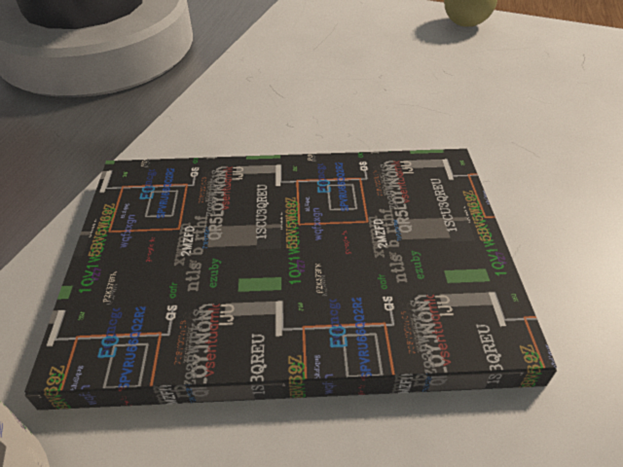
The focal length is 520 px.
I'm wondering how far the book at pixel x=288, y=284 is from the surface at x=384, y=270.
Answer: 4 cm
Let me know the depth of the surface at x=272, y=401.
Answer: 20 cm
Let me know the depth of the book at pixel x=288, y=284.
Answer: 22 cm
